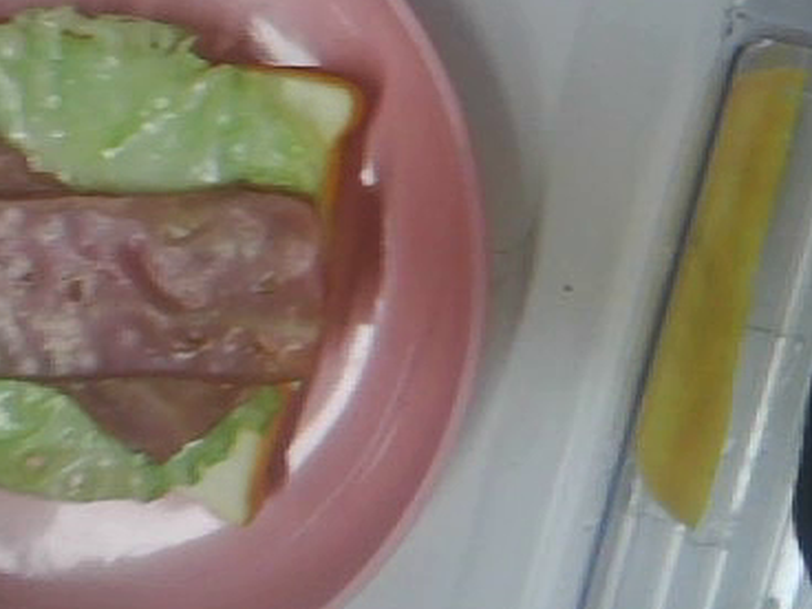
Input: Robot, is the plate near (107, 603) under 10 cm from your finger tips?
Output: No.
